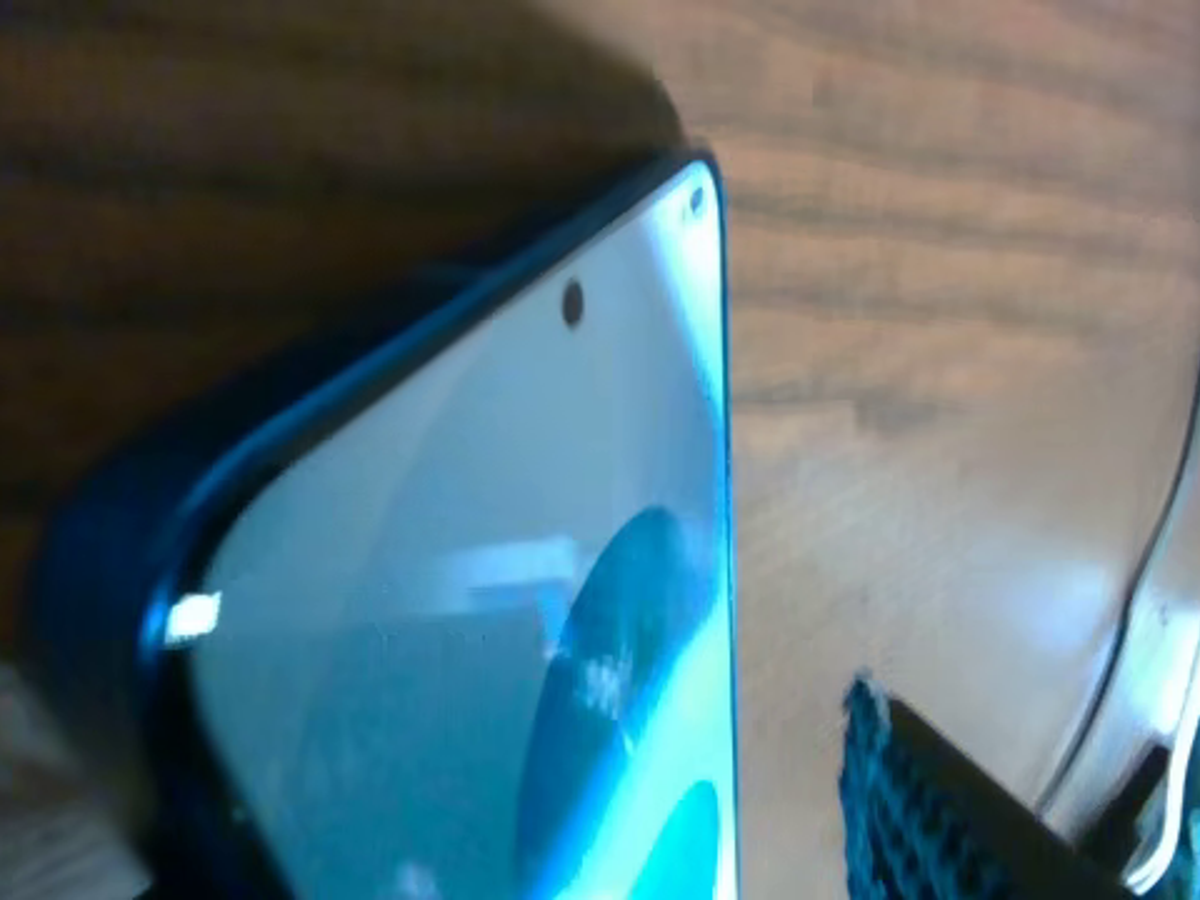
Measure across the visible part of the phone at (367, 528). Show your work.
Physical size ≈ 7.2 cm
Edges: (52, 532), (732, 524)
Apparent size = √((732 − 52)² + (532 − 524)²) = 680 px
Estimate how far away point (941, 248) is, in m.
0.136
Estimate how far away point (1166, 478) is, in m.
0.317
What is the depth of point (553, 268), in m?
0.071
